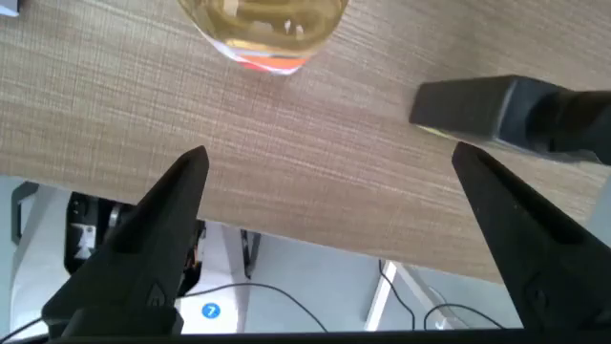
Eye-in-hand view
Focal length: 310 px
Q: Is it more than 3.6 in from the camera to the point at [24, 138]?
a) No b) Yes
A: b)
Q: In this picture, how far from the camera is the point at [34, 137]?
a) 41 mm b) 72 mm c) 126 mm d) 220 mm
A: d)
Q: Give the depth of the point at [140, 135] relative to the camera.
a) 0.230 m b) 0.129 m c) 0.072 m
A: a)
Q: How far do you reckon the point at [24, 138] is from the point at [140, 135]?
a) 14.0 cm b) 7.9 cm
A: b)
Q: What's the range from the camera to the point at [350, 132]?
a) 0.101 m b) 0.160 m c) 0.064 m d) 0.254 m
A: d)
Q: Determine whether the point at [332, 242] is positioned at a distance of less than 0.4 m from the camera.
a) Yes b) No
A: a)
